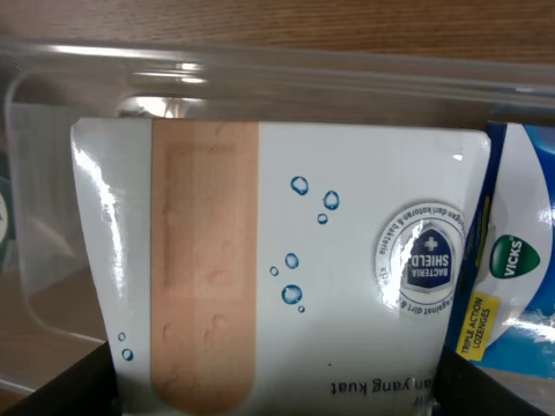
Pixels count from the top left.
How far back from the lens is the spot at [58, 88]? 23.0cm
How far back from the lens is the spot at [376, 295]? 6.9cm
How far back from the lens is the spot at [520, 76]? 16.9cm
